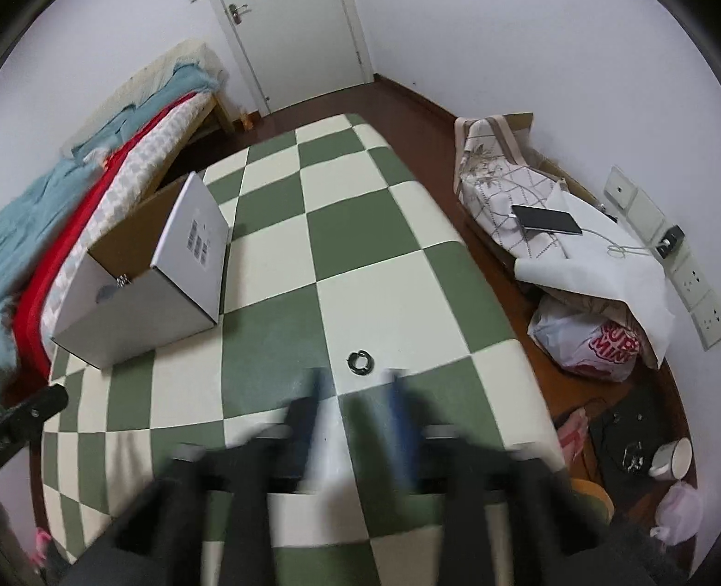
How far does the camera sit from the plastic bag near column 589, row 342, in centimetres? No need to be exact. Approximately 38 cm.
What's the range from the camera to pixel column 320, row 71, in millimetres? Approximately 1636 mm.
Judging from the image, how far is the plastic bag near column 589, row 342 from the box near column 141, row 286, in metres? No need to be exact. Approximately 0.61 m.
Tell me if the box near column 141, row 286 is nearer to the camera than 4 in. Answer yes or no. No.
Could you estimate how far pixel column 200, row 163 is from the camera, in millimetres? Approximately 1563 mm.
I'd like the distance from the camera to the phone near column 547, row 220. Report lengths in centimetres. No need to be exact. Approximately 47 cm.
